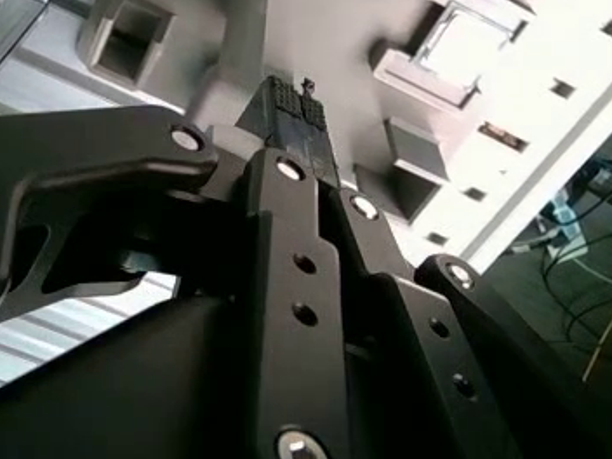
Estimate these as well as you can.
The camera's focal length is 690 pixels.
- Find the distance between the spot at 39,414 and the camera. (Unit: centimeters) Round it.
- Approximately 6 cm.
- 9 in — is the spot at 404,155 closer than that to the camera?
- No.
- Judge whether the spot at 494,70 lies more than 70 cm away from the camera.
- No.
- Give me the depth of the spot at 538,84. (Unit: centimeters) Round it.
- Approximately 39 cm.
